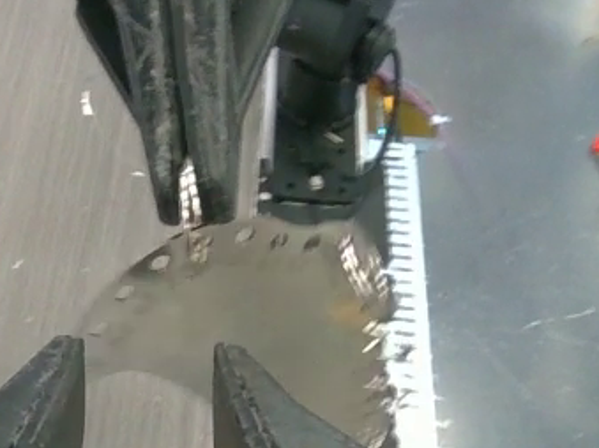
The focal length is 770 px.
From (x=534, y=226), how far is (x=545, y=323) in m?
0.086

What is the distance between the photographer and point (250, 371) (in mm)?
120

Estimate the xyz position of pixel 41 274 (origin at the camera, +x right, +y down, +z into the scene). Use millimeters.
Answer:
(-193, 37, 549)

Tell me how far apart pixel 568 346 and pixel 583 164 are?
175mm

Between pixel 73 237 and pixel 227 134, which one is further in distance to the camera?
pixel 73 237

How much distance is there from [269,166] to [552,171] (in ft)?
0.767

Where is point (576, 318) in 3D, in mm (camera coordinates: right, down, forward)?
(198, 70, 600)

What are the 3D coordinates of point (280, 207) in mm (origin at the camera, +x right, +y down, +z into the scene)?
(-18, -13, 616)

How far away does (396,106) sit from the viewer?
0.650 m

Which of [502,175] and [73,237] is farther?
[502,175]

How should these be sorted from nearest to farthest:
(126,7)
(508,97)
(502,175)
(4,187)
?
1. (126,7)
2. (4,187)
3. (502,175)
4. (508,97)

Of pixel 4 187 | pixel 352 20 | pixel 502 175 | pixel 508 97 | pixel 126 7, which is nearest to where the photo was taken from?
pixel 126 7

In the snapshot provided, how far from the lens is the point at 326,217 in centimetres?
61.7

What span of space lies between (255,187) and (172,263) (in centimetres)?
48.0

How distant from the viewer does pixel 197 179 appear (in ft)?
0.441

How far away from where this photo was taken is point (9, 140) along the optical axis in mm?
613

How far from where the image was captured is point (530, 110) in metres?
0.716

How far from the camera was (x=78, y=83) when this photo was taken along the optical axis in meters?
0.660

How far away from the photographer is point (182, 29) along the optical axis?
13.1cm

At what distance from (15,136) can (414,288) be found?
345 mm

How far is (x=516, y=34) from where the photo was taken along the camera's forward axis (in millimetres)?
770

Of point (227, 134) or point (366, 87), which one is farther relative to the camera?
point (366, 87)

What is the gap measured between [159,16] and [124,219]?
47.2 cm
